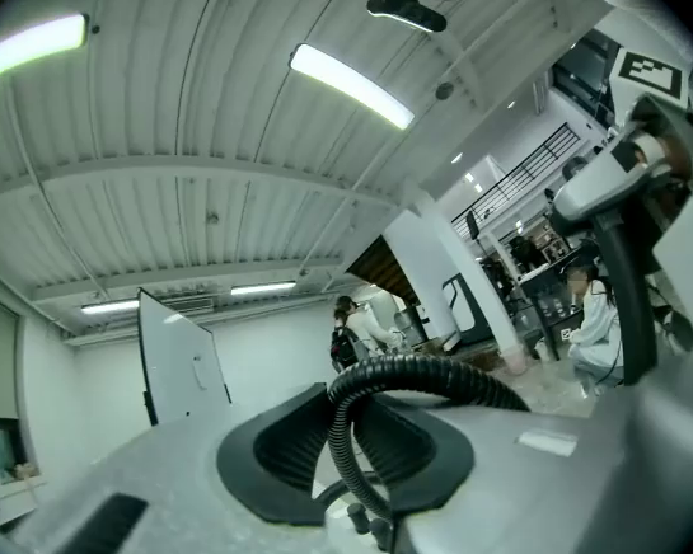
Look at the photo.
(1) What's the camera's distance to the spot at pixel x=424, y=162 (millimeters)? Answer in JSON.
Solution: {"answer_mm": 2357}
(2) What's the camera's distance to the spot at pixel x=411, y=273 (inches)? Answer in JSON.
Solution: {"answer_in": 124.2}
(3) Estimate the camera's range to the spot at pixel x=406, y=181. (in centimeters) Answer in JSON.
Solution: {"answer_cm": 257.8}
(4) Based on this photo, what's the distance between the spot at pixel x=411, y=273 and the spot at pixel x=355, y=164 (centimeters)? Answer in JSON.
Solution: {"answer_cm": 191.1}
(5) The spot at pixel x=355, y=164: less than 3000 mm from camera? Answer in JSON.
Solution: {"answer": true}
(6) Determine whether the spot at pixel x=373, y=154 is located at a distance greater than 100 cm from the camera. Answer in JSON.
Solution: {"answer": true}
